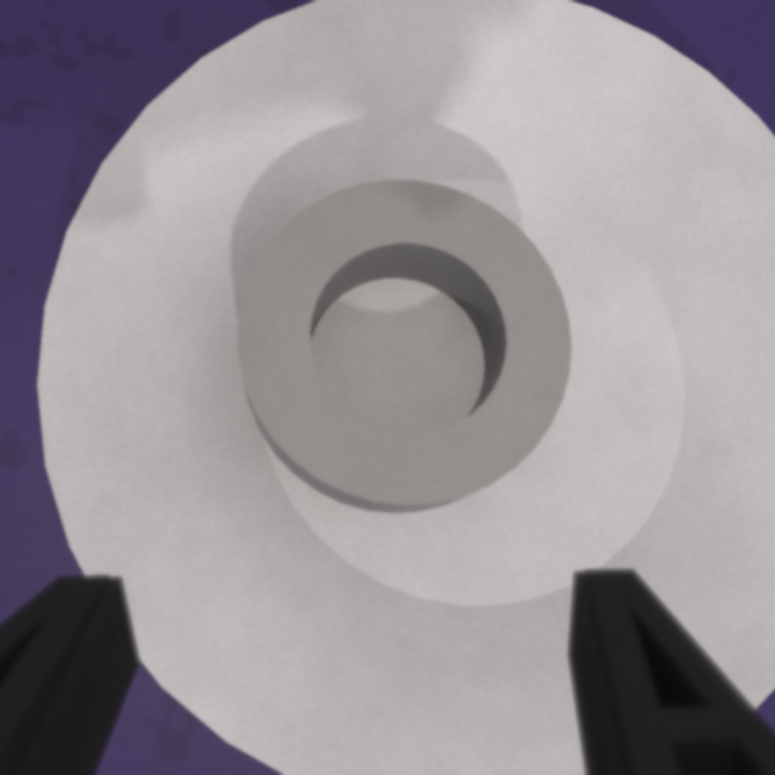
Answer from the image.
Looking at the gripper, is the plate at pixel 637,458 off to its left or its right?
right

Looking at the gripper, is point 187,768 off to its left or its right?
left

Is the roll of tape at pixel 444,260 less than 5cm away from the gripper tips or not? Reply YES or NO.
NO

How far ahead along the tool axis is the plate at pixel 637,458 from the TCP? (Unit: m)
0.078

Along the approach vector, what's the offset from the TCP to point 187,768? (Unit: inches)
1.5

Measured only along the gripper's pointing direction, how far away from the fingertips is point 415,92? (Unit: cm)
11.0

